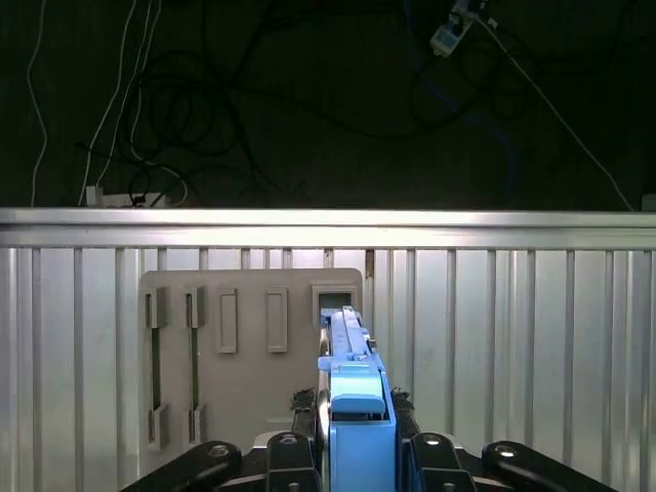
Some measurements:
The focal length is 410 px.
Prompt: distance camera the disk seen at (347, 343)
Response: The disk seen at (347, 343) sits about 18.6 cm away.

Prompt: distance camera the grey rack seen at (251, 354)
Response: The grey rack seen at (251, 354) sits about 38.0 cm away.

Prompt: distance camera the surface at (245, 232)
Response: The surface at (245, 232) sits about 38.9 cm away.

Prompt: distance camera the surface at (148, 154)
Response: The surface at (148, 154) sits about 120.9 cm away.

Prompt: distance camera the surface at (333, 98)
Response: The surface at (333, 98) sits about 121.3 cm away.

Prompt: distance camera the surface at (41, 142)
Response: The surface at (41, 142) sits about 120.8 cm away.

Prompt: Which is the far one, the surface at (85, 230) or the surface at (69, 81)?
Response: The surface at (69, 81) is the farther one.

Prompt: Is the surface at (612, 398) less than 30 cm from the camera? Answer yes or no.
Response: no

